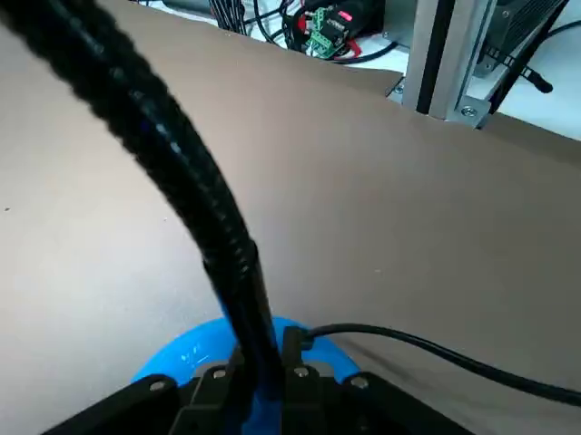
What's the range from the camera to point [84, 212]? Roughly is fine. 27 cm.
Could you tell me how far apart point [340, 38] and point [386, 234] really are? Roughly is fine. 24 cm.
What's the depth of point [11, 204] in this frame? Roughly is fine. 28 cm.
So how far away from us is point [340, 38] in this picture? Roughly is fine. 36 cm.
